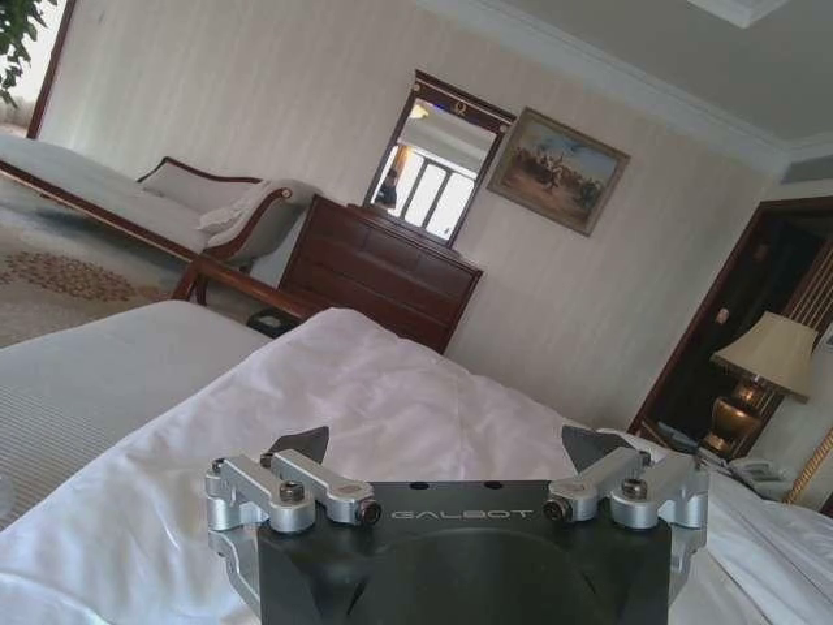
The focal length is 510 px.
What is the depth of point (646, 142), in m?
3.52
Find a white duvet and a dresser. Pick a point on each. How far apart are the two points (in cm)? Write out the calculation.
White duvet: at (111, 550), depth ≈ 45.9 cm
Dresser: at (357, 261), depth ≈ 329.2 cm
Offset across the image ≈ 59.4 cm
Depth offset = 329.2 - 45.9 = 283.3 cm
Straight-line distance = sqrt(offset across the image^2 + depth offset^2) = sqrt(59.4^2 + 283.3^2) = 289.5 cm
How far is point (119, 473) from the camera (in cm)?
55.2
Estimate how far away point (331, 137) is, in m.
3.59
